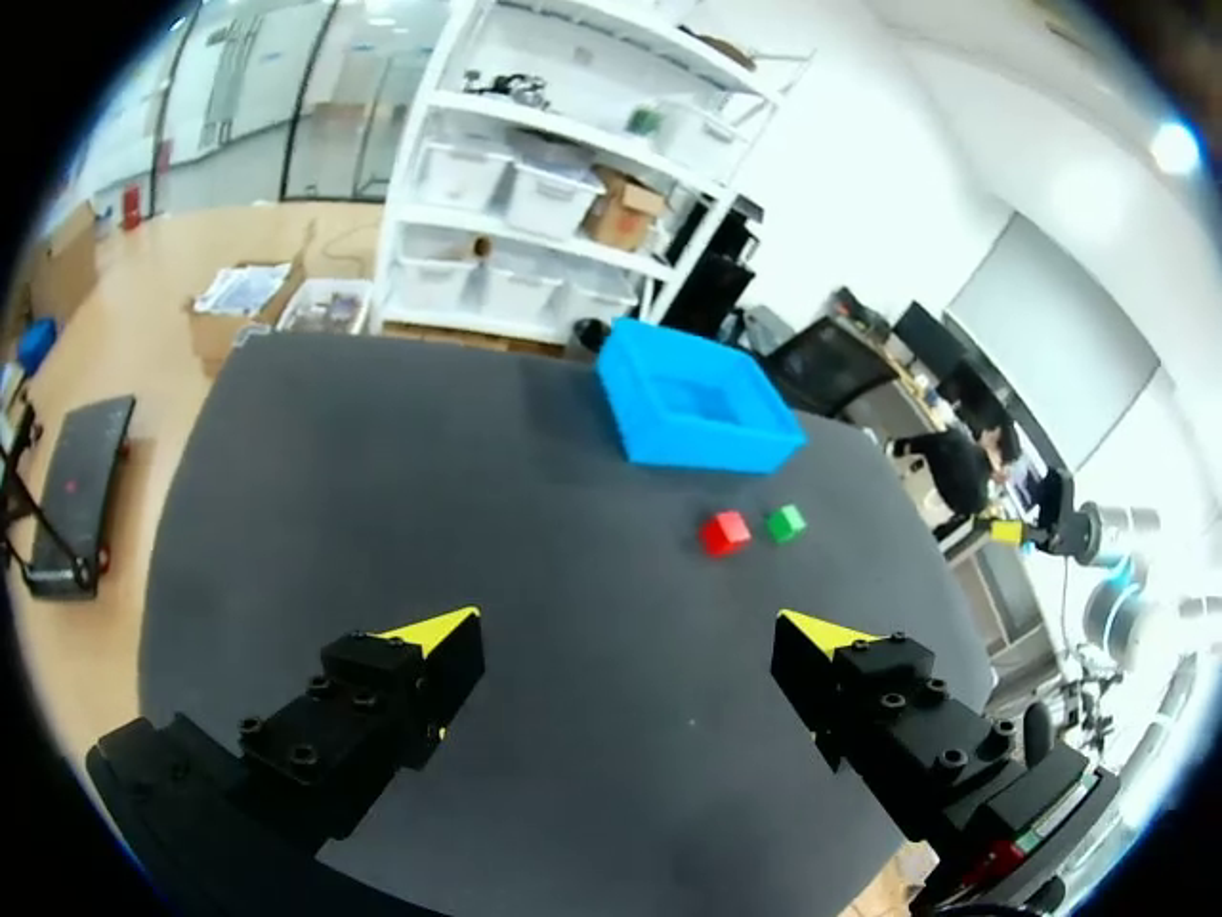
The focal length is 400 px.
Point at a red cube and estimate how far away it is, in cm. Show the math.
Location: (728, 533)
Edges: (703, 544), (745, 522)
Size in pixels = sqrt((745 - 703)^2 + (544 - 522)^2) = 47 px
Real size: about 4.6 cm
Distance = focal length * real size / size in pixels = 400 * 4.6 / 47 = 39.1 cm
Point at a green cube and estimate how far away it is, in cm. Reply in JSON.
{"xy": [787, 524], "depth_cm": 42.0}
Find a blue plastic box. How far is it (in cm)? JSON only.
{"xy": [694, 402], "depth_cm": 53.2}
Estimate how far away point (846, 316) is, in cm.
227.0
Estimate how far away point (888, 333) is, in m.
2.473
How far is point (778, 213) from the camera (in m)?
1.785
